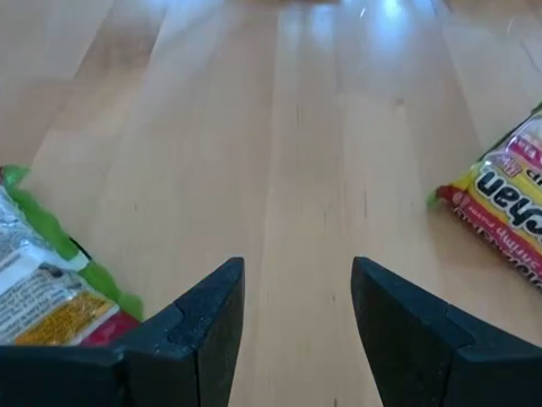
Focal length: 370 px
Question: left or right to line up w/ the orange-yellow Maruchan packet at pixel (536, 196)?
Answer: Right, judging by the image.

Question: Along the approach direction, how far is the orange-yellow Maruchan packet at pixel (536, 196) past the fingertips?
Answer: Close to 7.1cm.

